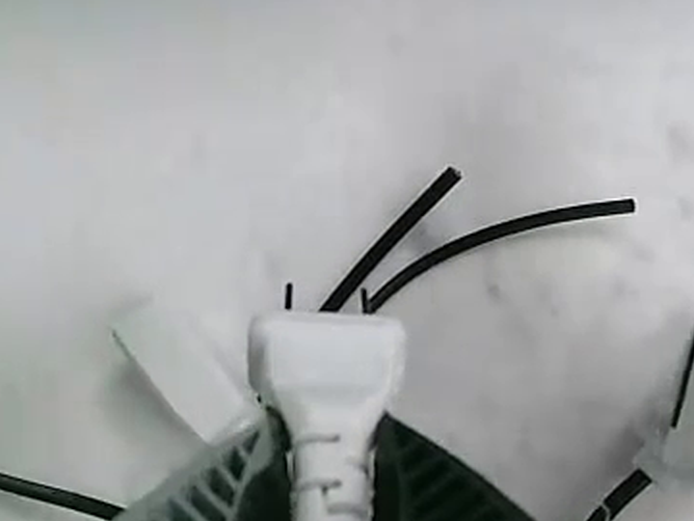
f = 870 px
<question>Guess how far the spot at x=440, y=329 is from the lens. No need to be exact. Don't use digits.</question>
<answer>Eleven inches</answer>
<question>Camera-to-spot at x=259, y=228 range? No need to be exact. Don't use digits.</question>
<answer>Twelve inches</answer>
<question>how far away is the white two-prong plug near x=326, y=365 from the camera in this shot
No need to be exact. Don't use digits.</question>
<answer>Five inches</answer>
<question>need distance the spot at x=259, y=228 to the white two-prong plug near x=326, y=365
No need to be exact. Don't use digits.</question>
<answer>Seven inches</answer>
<question>What is the depth value of the spot at x=74, y=110? No need to be exact. Don't use digits.</question>
<answer>Thirteen inches</answer>
